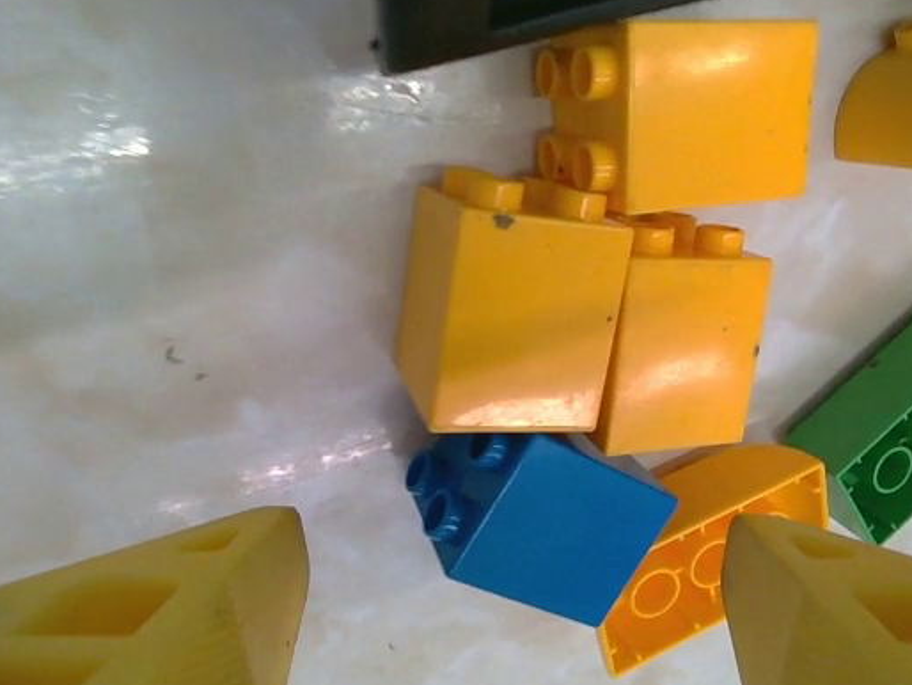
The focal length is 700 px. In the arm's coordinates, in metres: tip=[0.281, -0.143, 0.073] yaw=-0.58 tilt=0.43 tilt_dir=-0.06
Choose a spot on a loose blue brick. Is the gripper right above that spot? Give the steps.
Loose blue brick: pixel (549, 526)
Going straight down, the gripper lands at: (409, 387)
Offset right in the image ≈ 0.018 m
Offset up in the image ≈ -0.019 m
Image right, in the arm's axes = (cos(yaw), sin(yaw)) = (cos(-0.58), sin(-0.58)) = (0.836, -0.548)
Image up, in the arm's axes = (-sin(yaw), cos(yaw)) = (0.548, 0.836)
Move = offset right · image right + offset up · image up = 0.018 · (0.836, -0.548) + (-0.019) · (0.548, 0.836) = (0.005, -0.026) m
New position = tip + move = (0.281, -0.143) + (0.005, -0.026) = (0.286, -0.169) m
Distance to move = √(0.005² + (-0.026)²) = 0.026 m
Lined up (within 0.02 m)? 0.026 ≥ 0.02, so no
